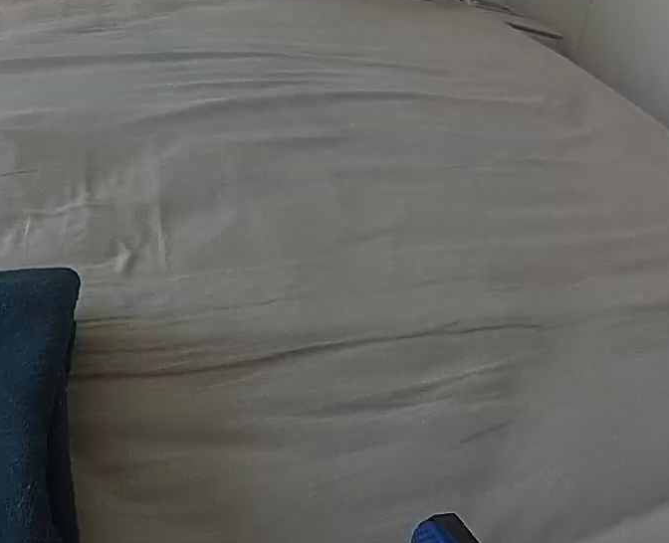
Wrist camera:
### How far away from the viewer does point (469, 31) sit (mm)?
1231 mm

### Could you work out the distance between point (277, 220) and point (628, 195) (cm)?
45.5 cm

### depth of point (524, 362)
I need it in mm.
392 mm

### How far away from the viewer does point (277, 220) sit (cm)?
47.3 cm

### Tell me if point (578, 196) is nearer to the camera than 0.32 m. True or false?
false

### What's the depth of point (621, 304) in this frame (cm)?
47.9 cm

